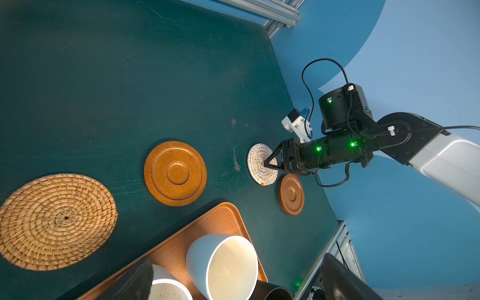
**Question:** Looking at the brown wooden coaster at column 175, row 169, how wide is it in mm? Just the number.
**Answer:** 105

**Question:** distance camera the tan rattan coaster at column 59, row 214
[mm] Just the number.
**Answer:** 205

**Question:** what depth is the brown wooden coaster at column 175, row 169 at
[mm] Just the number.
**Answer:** 296

